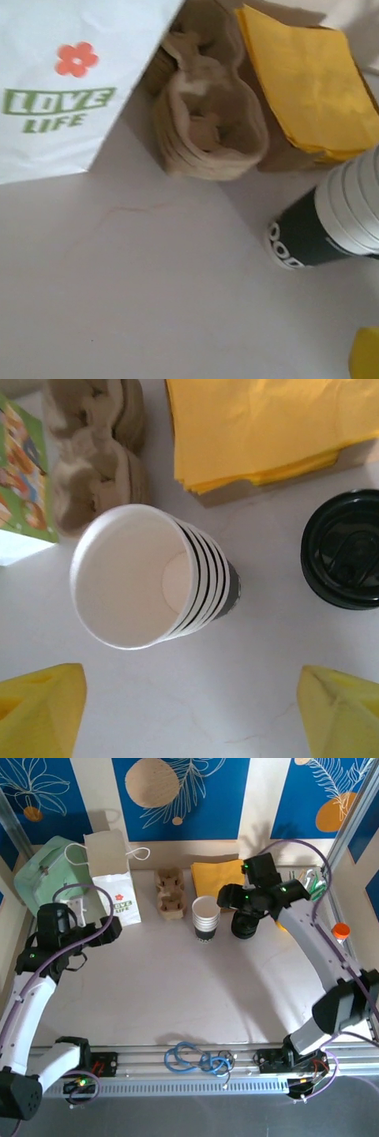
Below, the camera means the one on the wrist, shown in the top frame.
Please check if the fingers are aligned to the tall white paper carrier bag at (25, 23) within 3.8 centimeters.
No.
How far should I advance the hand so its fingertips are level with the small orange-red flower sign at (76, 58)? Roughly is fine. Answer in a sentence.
The remaining forward travel before the fingers are even with the small orange-red flower sign at (76, 58) is 18 centimeters.
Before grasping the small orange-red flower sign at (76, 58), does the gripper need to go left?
Yes.
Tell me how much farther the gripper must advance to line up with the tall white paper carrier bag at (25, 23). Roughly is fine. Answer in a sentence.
The remaining forward travel before the fingers are even with the tall white paper carrier bag at (25, 23) is 15 centimeters.
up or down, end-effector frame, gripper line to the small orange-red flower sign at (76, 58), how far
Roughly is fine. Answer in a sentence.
In the gripper frame, the vertical correction needed to align with the small orange-red flower sign at (76, 58) is 5 centimeters up.
